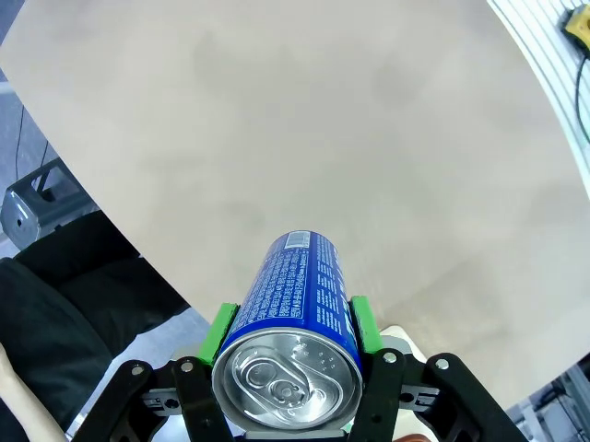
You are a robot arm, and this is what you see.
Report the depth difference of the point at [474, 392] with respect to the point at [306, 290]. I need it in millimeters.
around -41 mm
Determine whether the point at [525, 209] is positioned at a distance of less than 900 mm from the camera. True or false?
true
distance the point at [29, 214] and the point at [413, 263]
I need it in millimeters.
around 1324 mm
